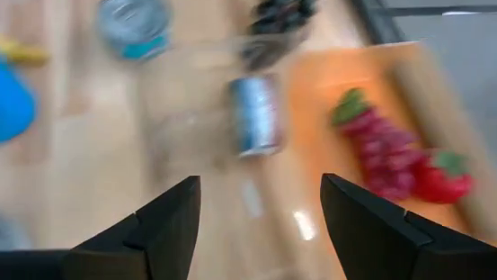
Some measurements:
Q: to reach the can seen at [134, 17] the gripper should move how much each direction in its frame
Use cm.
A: Travel 13.8 centimeters left, 7.1 centimeters up and 28.3 centimeters forward.
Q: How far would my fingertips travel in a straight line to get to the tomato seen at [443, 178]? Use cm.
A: It measures 29.3 centimeters.
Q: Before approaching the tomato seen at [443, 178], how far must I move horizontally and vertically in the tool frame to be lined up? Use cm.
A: The alignment correction needed for the tomato seen at [443, 178] in the gripper's own frame is 20.9 centimeters right and 9.2 centimeters down.
